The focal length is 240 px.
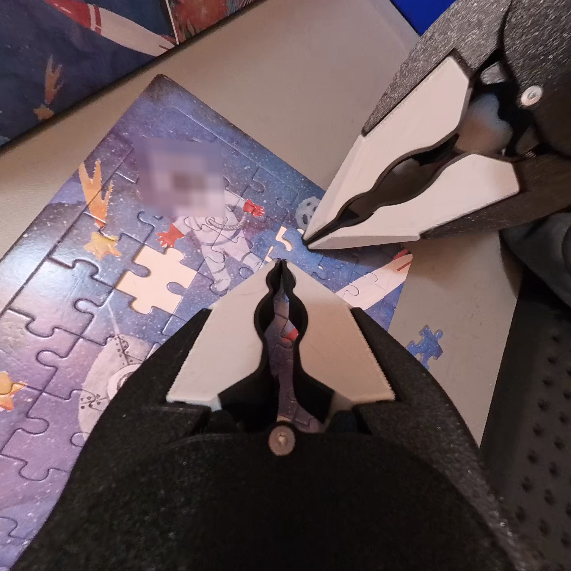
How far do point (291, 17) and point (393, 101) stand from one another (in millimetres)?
148

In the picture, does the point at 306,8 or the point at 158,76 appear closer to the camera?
the point at 158,76

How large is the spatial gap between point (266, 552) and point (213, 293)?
11.6cm

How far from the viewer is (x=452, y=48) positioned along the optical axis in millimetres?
94

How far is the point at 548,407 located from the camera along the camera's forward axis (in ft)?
0.67

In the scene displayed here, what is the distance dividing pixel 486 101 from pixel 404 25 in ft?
0.66

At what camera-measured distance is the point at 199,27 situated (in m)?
0.15

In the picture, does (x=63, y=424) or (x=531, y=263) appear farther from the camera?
(x=531, y=263)

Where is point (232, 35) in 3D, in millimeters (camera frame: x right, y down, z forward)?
(-36, -171, 163)

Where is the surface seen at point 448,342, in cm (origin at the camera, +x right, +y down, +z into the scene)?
(13.8, 4.8, 20.3)

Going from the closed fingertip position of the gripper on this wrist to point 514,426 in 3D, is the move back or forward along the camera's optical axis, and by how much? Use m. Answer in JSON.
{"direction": "forward", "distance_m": 0.045}

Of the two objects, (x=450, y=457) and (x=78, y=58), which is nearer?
(x=450, y=457)

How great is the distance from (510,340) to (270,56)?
0.32m

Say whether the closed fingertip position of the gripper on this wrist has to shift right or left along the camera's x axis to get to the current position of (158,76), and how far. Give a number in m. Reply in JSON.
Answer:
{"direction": "left", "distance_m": 0.075}

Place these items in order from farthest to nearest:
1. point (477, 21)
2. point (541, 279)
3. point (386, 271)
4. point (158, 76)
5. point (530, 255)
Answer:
point (541, 279)
point (530, 255)
point (386, 271)
point (158, 76)
point (477, 21)

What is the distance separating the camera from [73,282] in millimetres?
118

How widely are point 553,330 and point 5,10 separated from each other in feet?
1.33

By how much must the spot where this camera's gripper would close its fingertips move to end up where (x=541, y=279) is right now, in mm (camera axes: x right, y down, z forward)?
(258, 9, 89)

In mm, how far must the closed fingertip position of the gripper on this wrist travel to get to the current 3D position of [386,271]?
86

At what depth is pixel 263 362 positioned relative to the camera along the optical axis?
7.3 cm

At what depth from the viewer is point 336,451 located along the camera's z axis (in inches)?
1.96

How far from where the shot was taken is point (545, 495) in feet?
0.62

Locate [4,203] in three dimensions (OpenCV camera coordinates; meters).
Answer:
(-0.132, -0.039, 0.113)

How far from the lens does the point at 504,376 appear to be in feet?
0.71

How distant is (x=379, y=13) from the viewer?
215mm

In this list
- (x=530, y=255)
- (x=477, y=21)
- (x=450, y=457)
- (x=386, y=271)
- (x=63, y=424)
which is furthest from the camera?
(x=530, y=255)

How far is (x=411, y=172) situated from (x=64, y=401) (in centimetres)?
27.8
